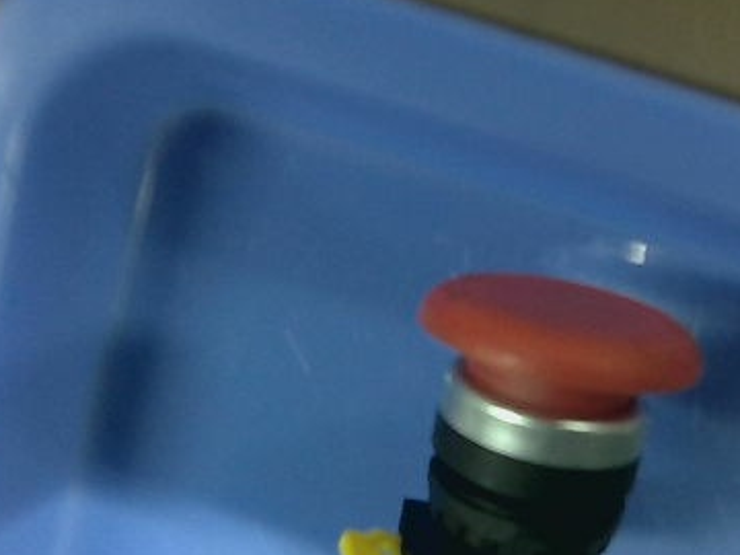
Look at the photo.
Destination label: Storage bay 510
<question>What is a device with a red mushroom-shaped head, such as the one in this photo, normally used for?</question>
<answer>Stopping a machine in an emergency</answer>
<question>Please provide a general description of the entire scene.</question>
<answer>A red mushroom-shaped push button with a silver collar and a black body stands in front of the smooth interior of a blue plastic container. A small yellow part is partly visible at the bottom edge, and a brownish surface appears in the upper right corner. The image is slightly blurry.</answer>
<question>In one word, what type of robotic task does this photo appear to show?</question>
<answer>Picking</answer>
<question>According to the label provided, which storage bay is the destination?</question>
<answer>Storage bay 510</answer>
<question>the button seen at (562, 340) further from lens than the surface at (33, 549)</question>
<answer>No.</answer>
